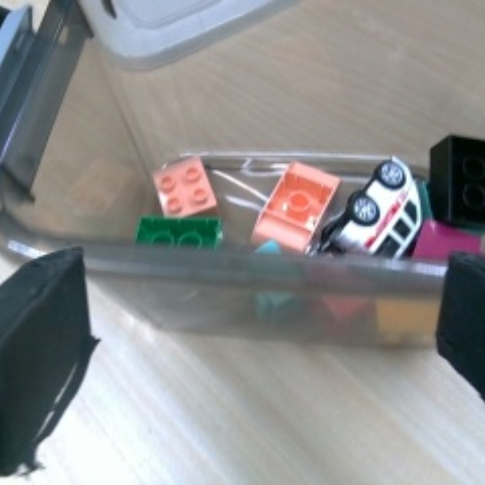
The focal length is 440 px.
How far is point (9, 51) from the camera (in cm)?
18.0
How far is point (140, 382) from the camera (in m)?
0.237
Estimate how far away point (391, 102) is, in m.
0.273
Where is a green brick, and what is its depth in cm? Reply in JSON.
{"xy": [176, 233], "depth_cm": 25.9}
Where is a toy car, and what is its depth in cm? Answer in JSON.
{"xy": [378, 215], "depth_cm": 22.3}
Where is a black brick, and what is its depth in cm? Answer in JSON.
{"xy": [467, 180], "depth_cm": 22.6}
